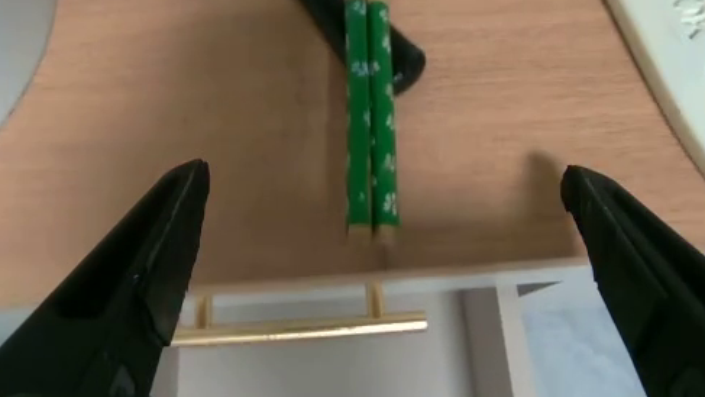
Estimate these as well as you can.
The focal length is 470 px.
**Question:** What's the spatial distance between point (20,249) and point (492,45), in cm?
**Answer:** 17.2 cm

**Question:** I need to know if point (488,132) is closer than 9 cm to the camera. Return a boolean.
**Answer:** False

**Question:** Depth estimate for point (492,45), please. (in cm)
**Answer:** 17.1 cm

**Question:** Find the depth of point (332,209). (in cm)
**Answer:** 15.2 cm

